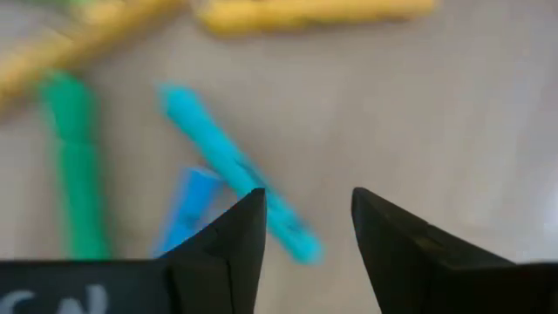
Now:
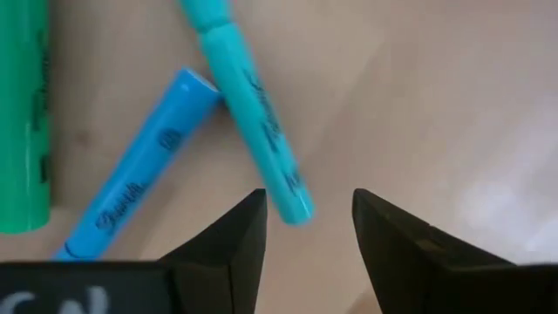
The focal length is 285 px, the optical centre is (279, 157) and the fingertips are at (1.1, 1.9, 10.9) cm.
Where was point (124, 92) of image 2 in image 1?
[152, 193]
